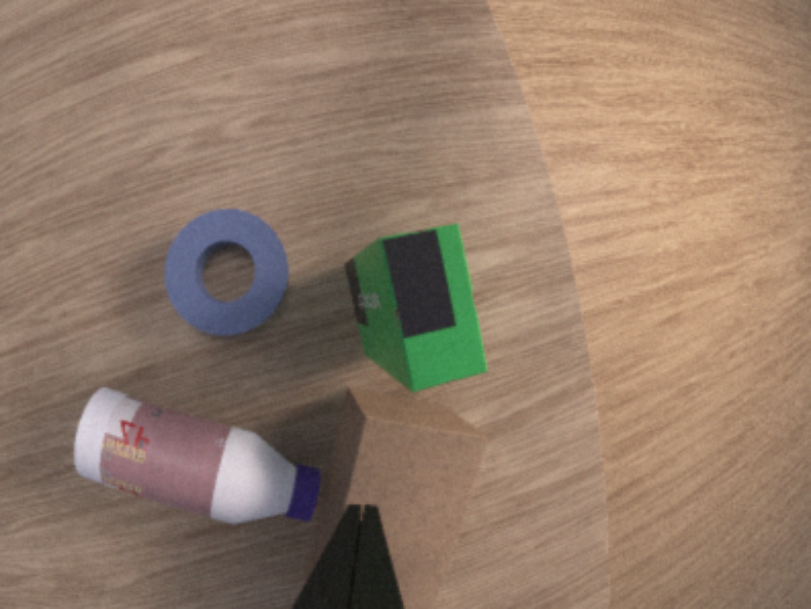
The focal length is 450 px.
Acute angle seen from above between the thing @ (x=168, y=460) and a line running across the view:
17 degrees
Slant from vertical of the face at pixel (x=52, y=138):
90 degrees
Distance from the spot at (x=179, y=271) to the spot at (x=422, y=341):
0.14 metres
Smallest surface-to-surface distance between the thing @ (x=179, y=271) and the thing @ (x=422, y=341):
0.03 metres
